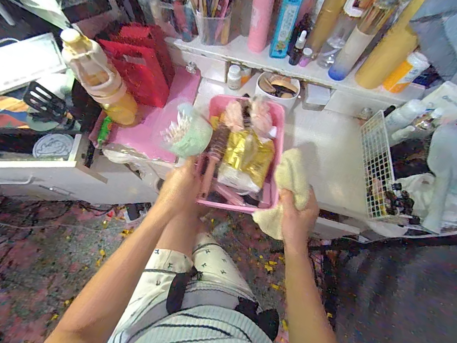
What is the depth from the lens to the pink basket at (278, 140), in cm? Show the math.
Edge pixels: (248, 98), (238, 211)
True span across the view ≈ 25.6 cm
Apparent span = √((248 - 238)² + (211 - 98)²) = 113 px
Focal length ≈ 200 px
Distance from the camera = focal length · true span / apparent span = 200 · 25.6 / 113 = 45.3 cm
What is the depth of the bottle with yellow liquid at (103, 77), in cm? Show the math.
Edge pixels: (64, 29), (134, 124)
True span across the view ≈ 26.0 cm
Apparent span = √((134 - 64)² + (124 - 29)²) = 118 px
Distance from the camera = focal length · true span / apparent span = 200 · 26.0 / 118 = 44.1 cm
